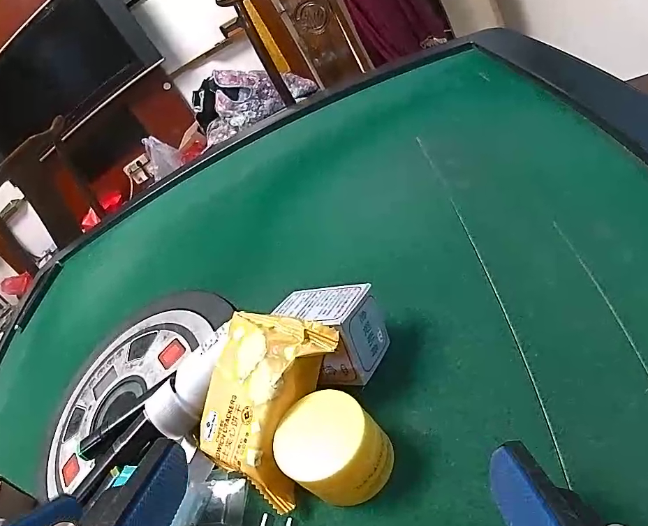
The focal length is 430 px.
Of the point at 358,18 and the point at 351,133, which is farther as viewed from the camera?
the point at 358,18

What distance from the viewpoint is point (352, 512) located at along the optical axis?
15.2 centimetres

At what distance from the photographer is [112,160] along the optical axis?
85.08 inches

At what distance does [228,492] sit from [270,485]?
0.117 feet

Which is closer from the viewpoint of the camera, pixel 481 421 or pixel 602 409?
pixel 602 409

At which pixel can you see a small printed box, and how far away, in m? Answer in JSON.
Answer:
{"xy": [344, 326], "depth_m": 0.176}

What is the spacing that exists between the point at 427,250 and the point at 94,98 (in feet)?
7.255

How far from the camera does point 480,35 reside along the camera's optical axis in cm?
49.1

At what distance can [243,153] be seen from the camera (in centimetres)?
53.5

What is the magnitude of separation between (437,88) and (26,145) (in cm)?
107.9

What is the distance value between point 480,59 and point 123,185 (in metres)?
2.247

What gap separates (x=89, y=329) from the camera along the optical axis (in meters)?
0.402

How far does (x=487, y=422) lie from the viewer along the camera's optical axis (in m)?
0.155

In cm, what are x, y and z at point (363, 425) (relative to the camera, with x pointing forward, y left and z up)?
(14.7, -1.4, -5.8)

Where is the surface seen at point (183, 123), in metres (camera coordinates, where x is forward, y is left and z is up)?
(2.104, 0.734, 0.750)

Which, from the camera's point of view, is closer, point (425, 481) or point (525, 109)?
point (425, 481)

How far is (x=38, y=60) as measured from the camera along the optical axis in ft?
5.462

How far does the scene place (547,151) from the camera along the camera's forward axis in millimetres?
265
